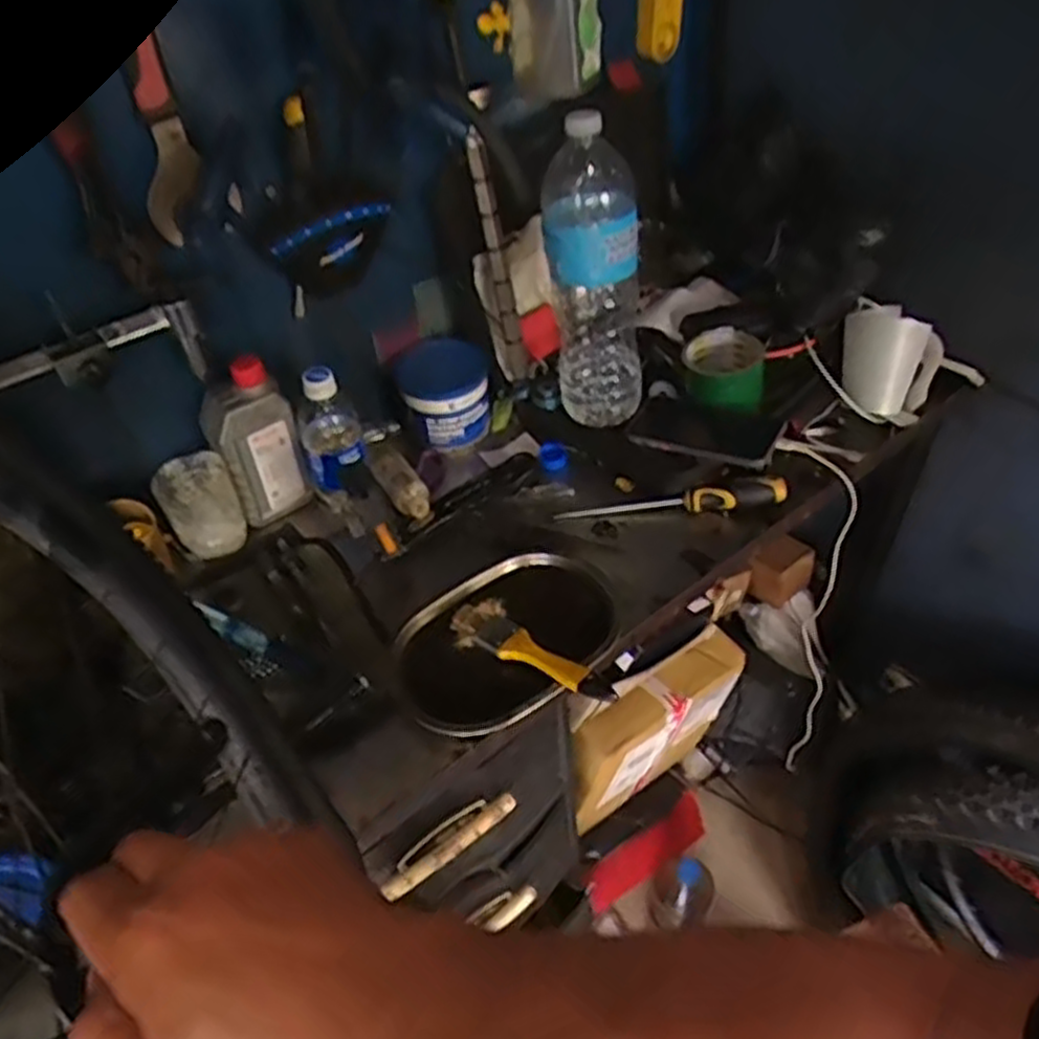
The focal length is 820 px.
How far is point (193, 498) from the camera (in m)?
0.809
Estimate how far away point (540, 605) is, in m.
0.736
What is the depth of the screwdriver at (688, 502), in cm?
85.3
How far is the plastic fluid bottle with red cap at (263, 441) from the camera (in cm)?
84.8
